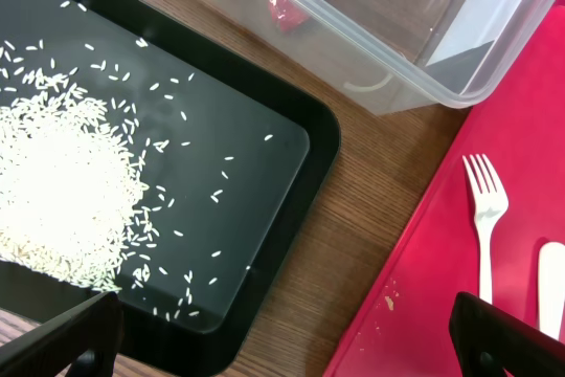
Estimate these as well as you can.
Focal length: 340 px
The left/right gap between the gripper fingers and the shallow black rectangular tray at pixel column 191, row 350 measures 6cm left.
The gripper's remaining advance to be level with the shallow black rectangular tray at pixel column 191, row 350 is 8cm.
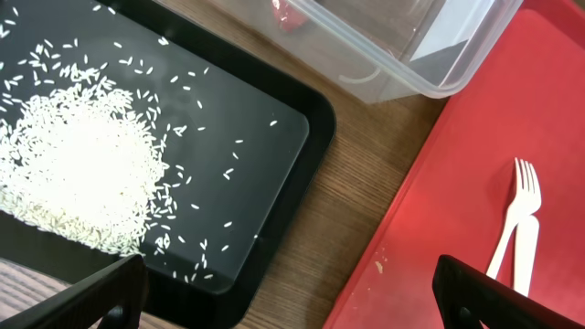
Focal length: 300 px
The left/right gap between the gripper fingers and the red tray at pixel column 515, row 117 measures 21cm right.
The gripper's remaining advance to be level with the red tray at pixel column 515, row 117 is 20cm.
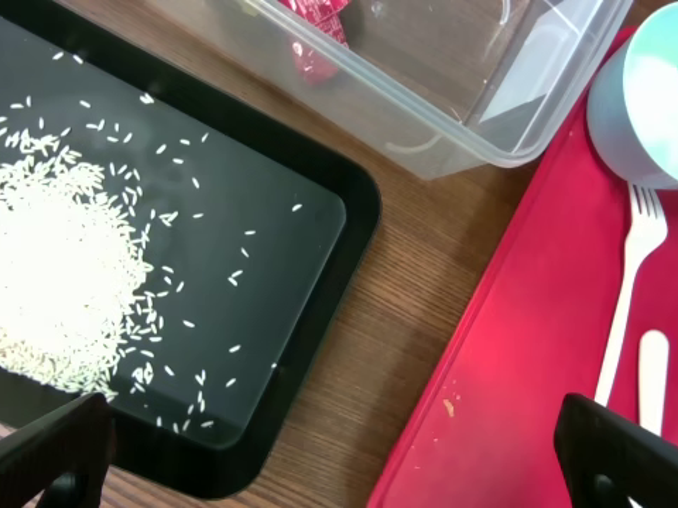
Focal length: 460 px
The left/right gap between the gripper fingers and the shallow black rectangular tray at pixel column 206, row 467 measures 7cm left.
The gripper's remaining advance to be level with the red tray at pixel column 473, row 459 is 13cm.
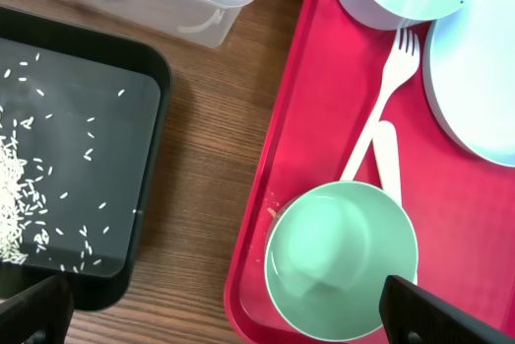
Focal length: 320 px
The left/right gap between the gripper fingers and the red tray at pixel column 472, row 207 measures 23cm right.
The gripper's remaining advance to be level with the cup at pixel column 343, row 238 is 16cm.
